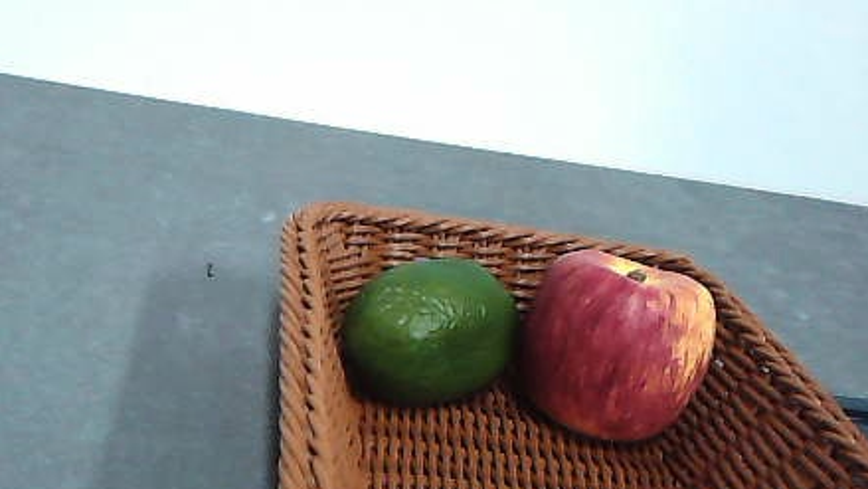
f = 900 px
Hey, how wide's the green fruit?
=> approximately 7.0 centimetres
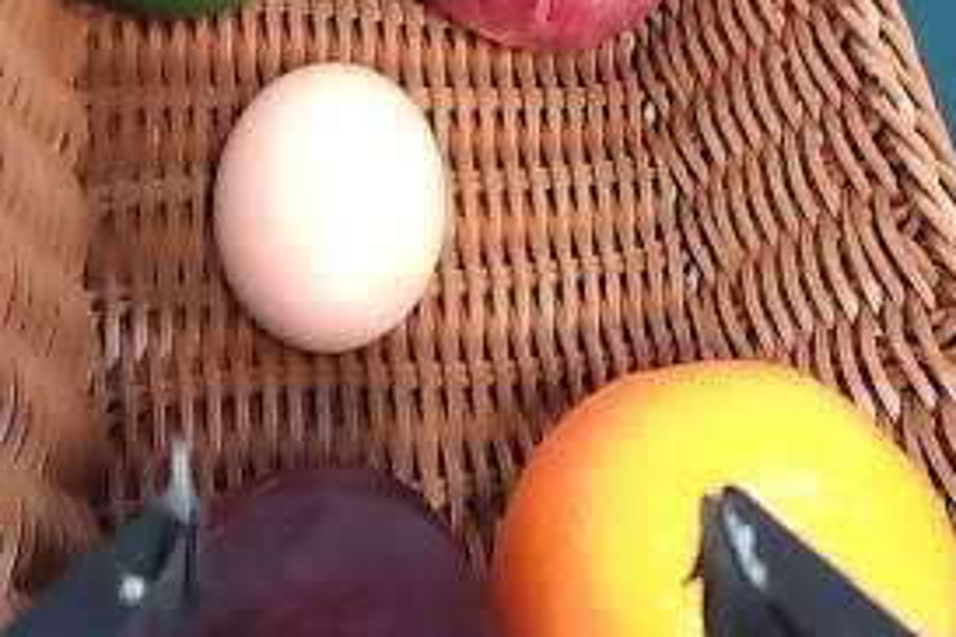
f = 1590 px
Hey, how wide's the egg?
=> approximately 4.3 centimetres
